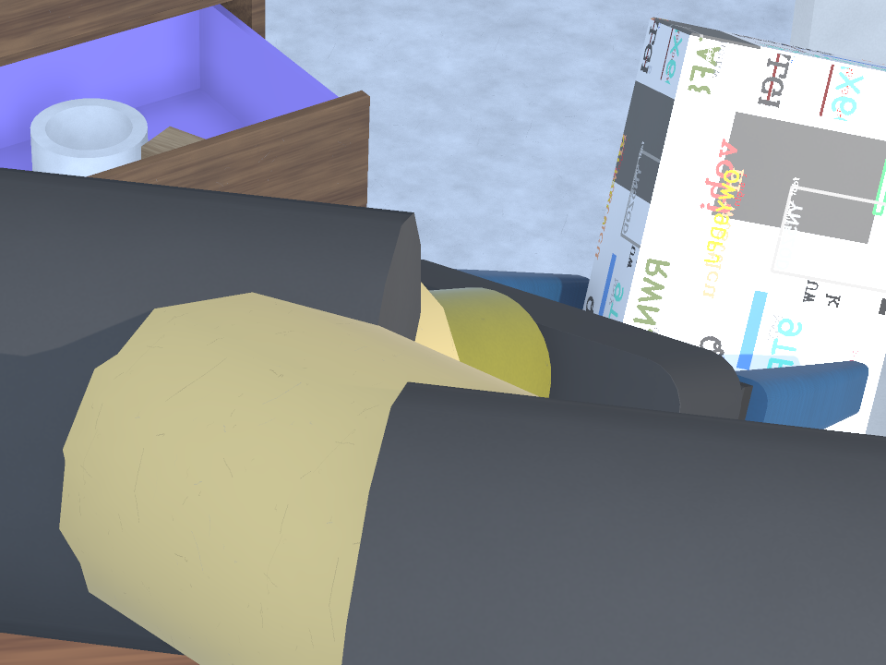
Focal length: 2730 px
Q: Let me know whether the spot at pixel x=270, y=90 is farther from the camera than 300 centimetres. Return a boolean.
A: false
Q: Let me know whether the spot at pixel x=410, y=538 is farther from the camera than 70 centimetres. Return a boolean.
A: false
Q: Let me know whether the spot at pixel x=453, y=90 is farther from the camera than 130 centimetres. Return a boolean.
A: true
Q: Let me know whether the spot at pixel x=73, y=634 is farther from the camera than 97 centimetres. Return a boolean.
A: false
Q: Let me know whether the spot at pixel x=5, y=134 is farther from the camera than 500 centimetres. Return a boolean.
A: false
